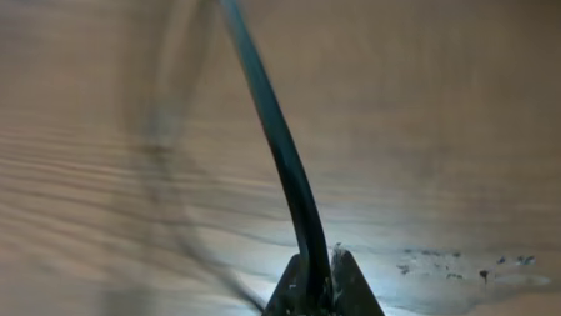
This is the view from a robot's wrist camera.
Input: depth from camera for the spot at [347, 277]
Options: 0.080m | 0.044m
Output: 0.080m
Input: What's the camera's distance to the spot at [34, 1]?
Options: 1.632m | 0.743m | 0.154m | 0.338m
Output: 0.338m
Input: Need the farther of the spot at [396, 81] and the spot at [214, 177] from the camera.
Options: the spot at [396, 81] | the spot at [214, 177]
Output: the spot at [214, 177]
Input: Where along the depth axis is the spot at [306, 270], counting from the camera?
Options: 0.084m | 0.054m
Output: 0.084m
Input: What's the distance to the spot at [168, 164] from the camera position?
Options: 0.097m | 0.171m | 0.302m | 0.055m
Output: 0.302m
